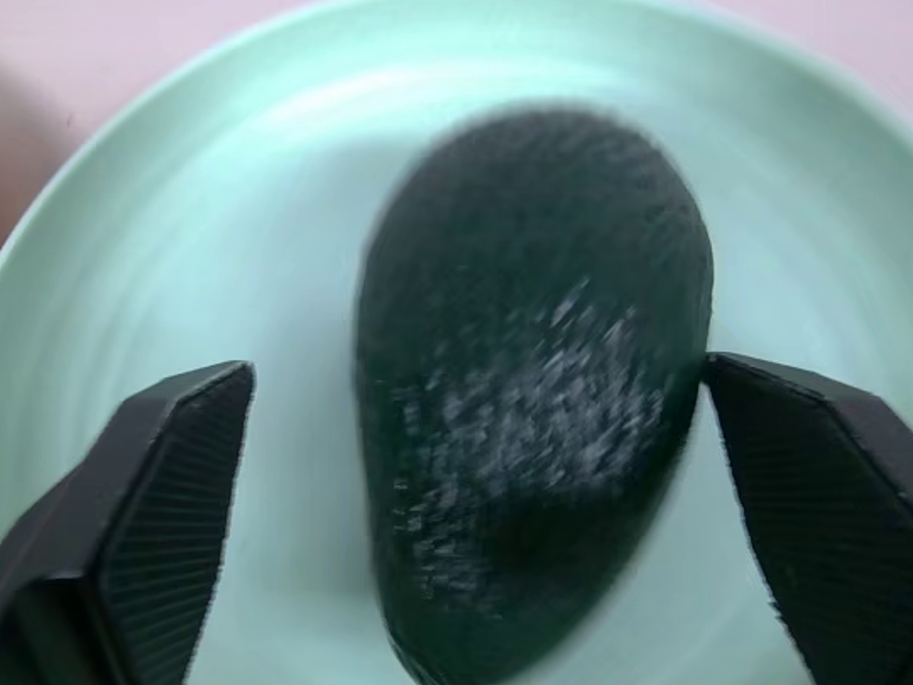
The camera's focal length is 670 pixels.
Would the dark green bumpy avocado go between two walls 9.7 centimetres apart?
=> Yep
What's the z-distance of the dark green bumpy avocado from the camera? In cm, please.
=> 8.4 centimetres
